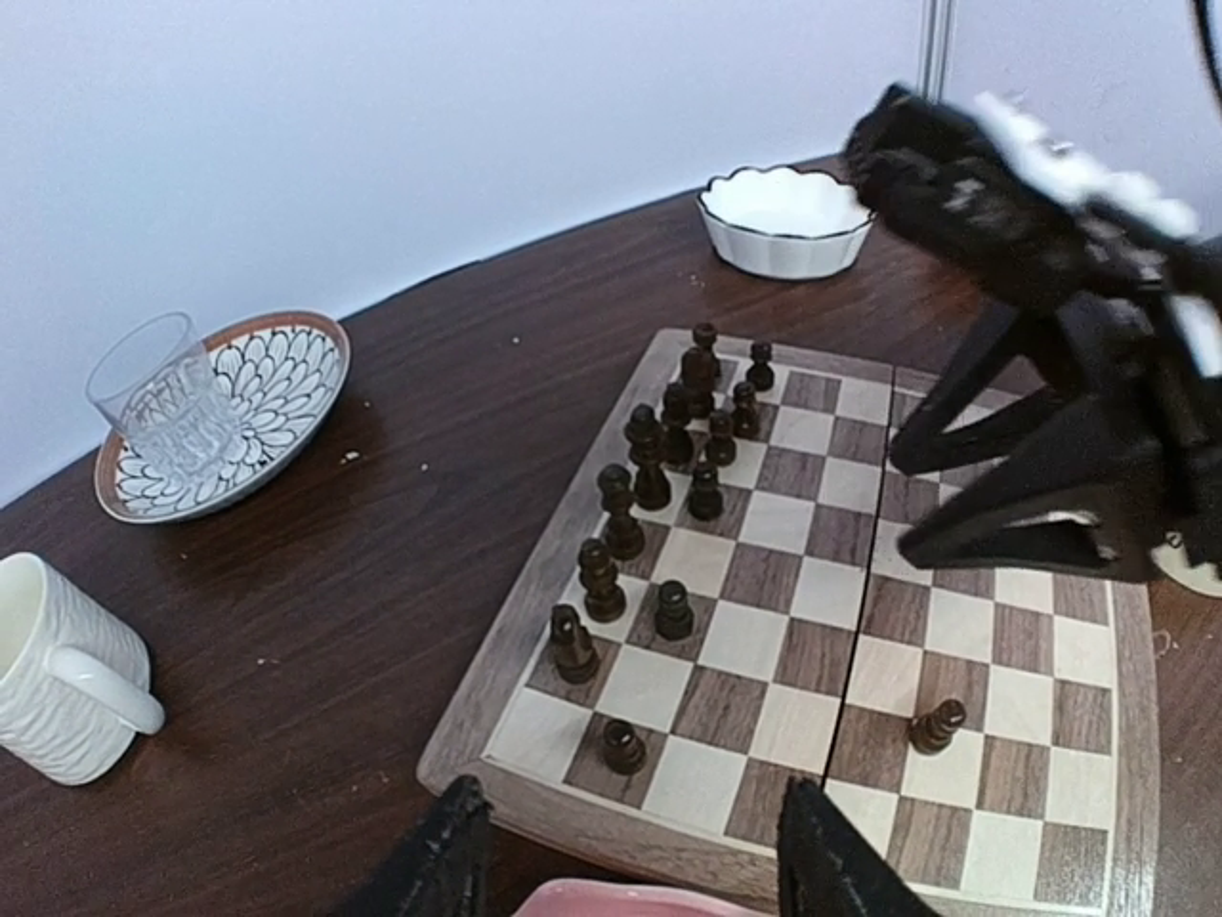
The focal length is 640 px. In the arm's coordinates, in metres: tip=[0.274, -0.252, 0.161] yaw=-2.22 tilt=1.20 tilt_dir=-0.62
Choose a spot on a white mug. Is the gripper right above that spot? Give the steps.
White mug: pixel (96, 682)
Where the gripper would land: (665, 892)
Offset right in the picture ≈ -0.241 m
Offset up in the picture ≈ 0.049 m
Picture right, in the arm's axes = (cos(yaw), sin(yaw)) = (cos(-2.22), sin(-2.22)) = (-0.605, -0.797)
Picture up, in the arm's axes = (-sin(yaw), cos(yaw)) = (0.797, -0.605)
Move = offset right * picture right + offset up * picture up = -0.241 * (-0.605, -0.797) + 0.049 * (0.797, -0.605) = (0.185, 0.162) m
Target = tip + move = (0.274, -0.252) + (0.185, 0.162) = (0.459, -0.090) m
Length of the move = sqrt(0.185^2 + 0.162^2) = 0.246 m
Lined up (within 0.02 m)? 0.246 >= 0.02, so no
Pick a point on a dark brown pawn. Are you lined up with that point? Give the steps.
Dark brown pawn: pixel (604, 597)
Where the gripper would land: (665, 892)
Offset right in the picture ≈ -0.022 m
Offset up in the picture ≈ 0.114 m
Picture right, in the arm's axes = (cos(yaw), sin(yaw)) = (cos(-2.22), sin(-2.22)) = (-0.605, -0.797)
Picture up, in the arm's axes = (-sin(yaw), cos(yaw)) = (0.797, -0.605)
Move = offset right * picture right + offset up * picture up = -0.022 * (-0.605, -0.797) + 0.114 * (0.797, -0.605) = (0.104, -0.051) m
Target = tip + move = (0.274, -0.252) + (0.104, -0.051) = (0.378, -0.303) m
Length of the move = sqrt(0.104^2 + (-0.051)^2) = 0.116 m
Lined up (within 0.02 m)? 0.116 >= 0.02, so no
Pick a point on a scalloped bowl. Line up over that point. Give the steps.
Scalloped bowl: pixel (812, 243)
Where the gripper would land: (665, 892)
Offset right in the picture ≈ 0.117 m
Offset up in the picture ≈ 0.386 m
Picture right, in the arm's axes = (cos(yaw), sin(yaw)) = (cos(-2.22), sin(-2.22)) = (-0.605, -0.797)
Picture up, in the arm's axes = (-sin(yaw), cos(yaw)) = (0.797, -0.605)
Move = offset right * picture right + offset up * picture up = 0.117 * (-0.605, -0.797) + 0.386 * (0.797, -0.605) = (0.237, -0.327) m
Target = tip + move = (0.274, -0.252) + (0.237, -0.327) = (0.511, -0.579) m
Length of the move = sqrt(0.237^2 + (-0.327)^2) = 0.404 m
Lined up already (within 0.02 m)? 0.404 >= 0.02, so no
